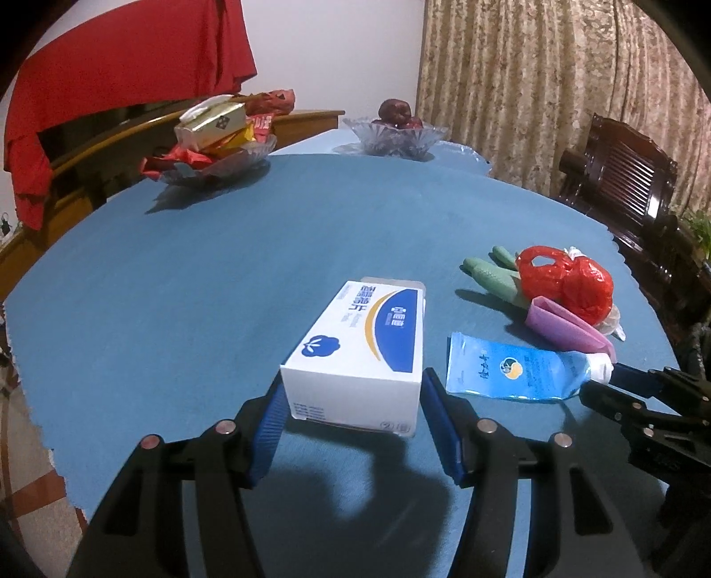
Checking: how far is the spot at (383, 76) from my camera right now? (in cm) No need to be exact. 159 cm
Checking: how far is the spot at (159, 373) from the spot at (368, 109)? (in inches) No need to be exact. 87 in
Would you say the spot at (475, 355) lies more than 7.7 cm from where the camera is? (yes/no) yes
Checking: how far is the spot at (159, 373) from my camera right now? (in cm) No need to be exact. 16 cm
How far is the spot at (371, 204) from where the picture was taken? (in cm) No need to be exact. 36 cm
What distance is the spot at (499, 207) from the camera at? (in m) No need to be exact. 0.39 m
